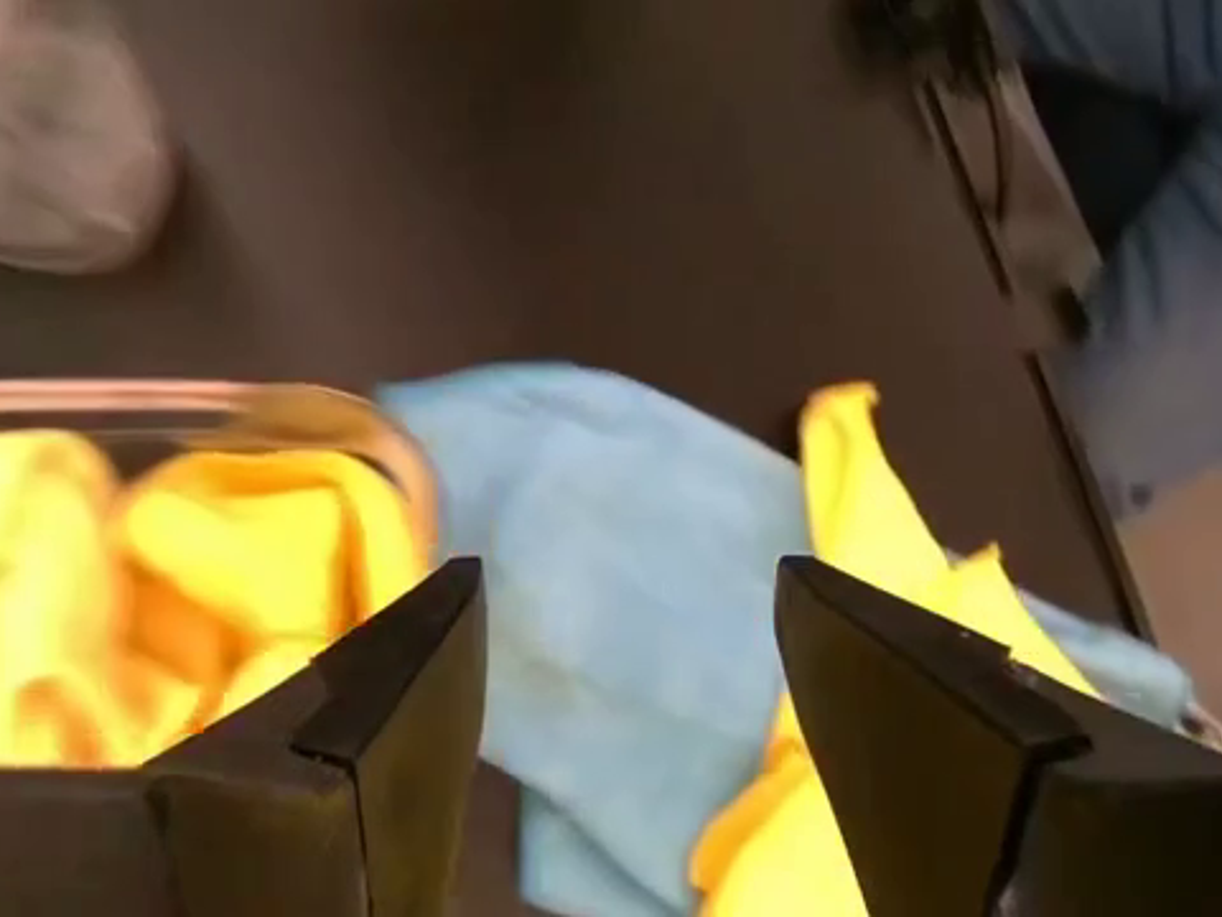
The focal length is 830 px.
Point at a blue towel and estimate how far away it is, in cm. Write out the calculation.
Position in the image: (627, 510)
Edges: (569, 367), (702, 827)
Size in pixels = √((702 - 569)² + (827 - 367)²) = 479 px
Real size ≈ 16.6 cm
Distance = focal length × real size / size in pixels = 830 × 16.6 / 479 = 28.8 cm
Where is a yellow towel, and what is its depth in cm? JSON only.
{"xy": [772, 857], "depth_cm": 26.5}
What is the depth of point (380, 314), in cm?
30.6
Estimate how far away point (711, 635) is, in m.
0.29
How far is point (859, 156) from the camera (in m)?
0.34
